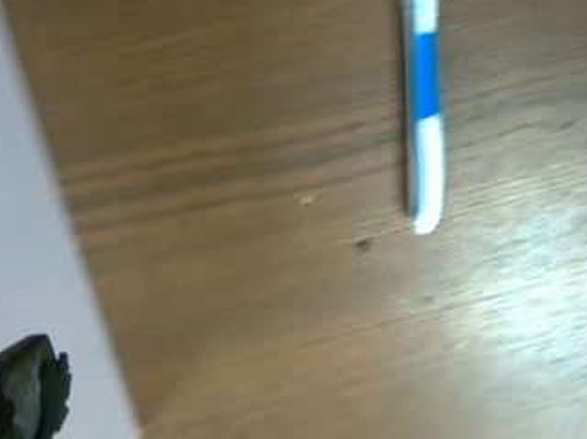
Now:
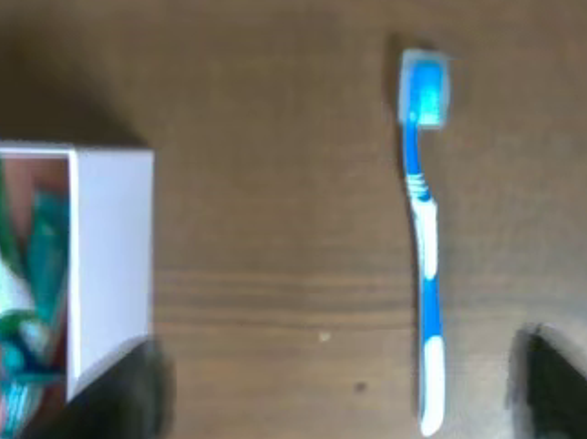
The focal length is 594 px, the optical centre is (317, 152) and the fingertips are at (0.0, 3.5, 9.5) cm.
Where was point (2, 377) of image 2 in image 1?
out of view
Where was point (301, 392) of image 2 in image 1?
[291, 268]
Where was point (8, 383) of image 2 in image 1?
out of view
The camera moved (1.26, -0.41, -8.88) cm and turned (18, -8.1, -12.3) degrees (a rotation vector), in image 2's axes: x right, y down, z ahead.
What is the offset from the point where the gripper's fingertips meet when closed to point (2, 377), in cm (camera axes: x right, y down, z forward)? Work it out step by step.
Same point in image 1: out of view, so can't triangulate
Estimated depth: about 29.0 cm
Right of the camera: about -15.5 cm
Down from the camera: about 11.1 cm
Offset = (right, down, depth) - fingertips = (-15.5, 11.1, 29.0) - (0.0, 3.5, 9.5) = (-15.5, 7.6, 19.5) cm
If I closed now, would that point be between the fingertips? no
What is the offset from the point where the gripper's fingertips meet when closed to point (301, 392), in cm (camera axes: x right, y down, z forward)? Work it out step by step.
Same point in image 1: (291, 268)
Lens distortion: small
With the camera's turn undone = (291, 268) rotated by (-18, 8.1, 12.3) degrees = (328, 481)
Parallax in y = 481 - 392 = 89 px
Pixels from centre = 481 - 152 = 329 px
Depth = (focal length * move down - pixels from centre * move ahead) / parallax = (594 * (-0.41) - 329 * (-8.88)) / 89 = (-243.54 - (-2921.52)) / 89 = 2677.98 / 89 = 30.1 cm
Right of the camera = (x - centre x) * depth / focal length = (301 - 317) * 30.1 / 594 = -0.8 cm
Down from the camera = (y - centre y) * depth / focal length = (392 - 152) * 30.1 / 594 = 12.2 cm
Offset = (right, down, depth) - fingertips = (-0.8, 12.2, 30.1) - (0.0, 3.5, 9.5) = (-0.8, 8.7, 20.6) cm
If I closed now, would that point be between the fingertips? no
